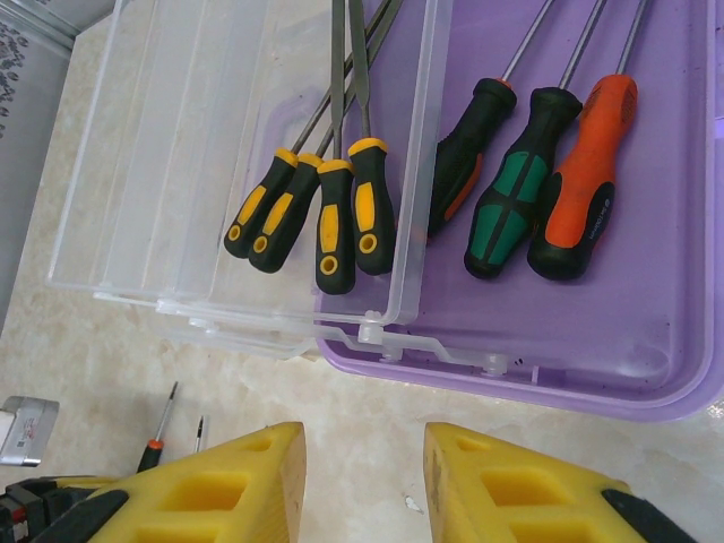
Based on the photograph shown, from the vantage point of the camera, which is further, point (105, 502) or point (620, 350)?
point (620, 350)

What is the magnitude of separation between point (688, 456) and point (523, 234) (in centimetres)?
11.5

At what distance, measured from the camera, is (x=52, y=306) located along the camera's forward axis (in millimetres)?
520

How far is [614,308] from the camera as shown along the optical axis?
0.205m

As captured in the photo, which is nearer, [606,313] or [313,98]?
[606,313]

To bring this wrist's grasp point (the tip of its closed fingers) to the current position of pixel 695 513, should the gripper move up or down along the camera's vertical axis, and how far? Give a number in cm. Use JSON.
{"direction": "down", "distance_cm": 5.9}

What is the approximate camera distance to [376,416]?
0.261 m

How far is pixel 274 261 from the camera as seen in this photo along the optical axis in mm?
212

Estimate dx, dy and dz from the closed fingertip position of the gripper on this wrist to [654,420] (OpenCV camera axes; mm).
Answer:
(87, 8, 39)

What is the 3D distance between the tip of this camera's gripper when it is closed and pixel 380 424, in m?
0.173

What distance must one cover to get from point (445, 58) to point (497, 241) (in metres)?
0.086

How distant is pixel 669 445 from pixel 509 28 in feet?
0.778

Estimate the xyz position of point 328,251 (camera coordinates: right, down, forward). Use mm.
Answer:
(-14, -11, 191)

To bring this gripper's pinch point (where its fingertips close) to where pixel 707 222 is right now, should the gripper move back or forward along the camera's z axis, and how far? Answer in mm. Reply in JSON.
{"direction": "forward", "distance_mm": 41}

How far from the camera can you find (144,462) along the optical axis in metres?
0.347

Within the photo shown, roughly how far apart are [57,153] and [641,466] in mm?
735

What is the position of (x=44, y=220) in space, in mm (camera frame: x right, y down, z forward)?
(-422, -75, 586)

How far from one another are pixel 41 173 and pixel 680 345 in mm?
837

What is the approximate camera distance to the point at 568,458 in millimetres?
204

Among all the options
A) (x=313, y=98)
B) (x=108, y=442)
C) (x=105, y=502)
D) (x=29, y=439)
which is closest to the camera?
(x=105, y=502)

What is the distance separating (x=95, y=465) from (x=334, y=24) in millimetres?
420

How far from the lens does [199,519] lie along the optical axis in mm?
58

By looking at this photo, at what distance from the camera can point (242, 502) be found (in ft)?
0.201

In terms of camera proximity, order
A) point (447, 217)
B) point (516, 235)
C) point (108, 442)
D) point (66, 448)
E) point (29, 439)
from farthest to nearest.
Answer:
1. point (66, 448)
2. point (108, 442)
3. point (29, 439)
4. point (447, 217)
5. point (516, 235)

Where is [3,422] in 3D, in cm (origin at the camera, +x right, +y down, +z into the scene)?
(-22.3, 9.1, 27.4)

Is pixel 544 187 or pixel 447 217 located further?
pixel 447 217

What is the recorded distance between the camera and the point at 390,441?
253 mm
